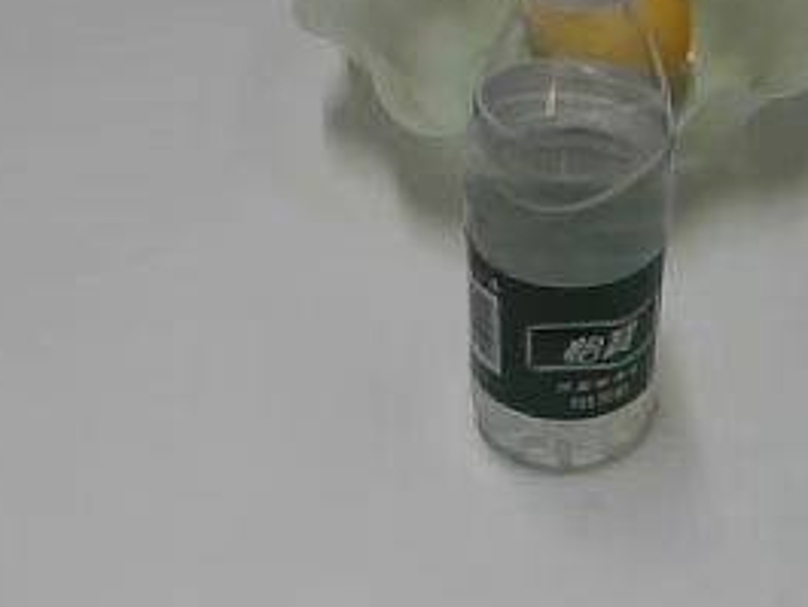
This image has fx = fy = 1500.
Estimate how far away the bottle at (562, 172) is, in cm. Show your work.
Real size ≈ 5.4 cm
Edges: (468, 172), (669, 172)
Size in the image = 669 − 468 = 201 px
Depth = focal length × real size ÷ size in the image = 1500 × 5.4 ÷ 201 = 40.3 cm
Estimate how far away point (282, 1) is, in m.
0.65
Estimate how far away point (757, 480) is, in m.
0.47
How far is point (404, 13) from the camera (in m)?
0.60
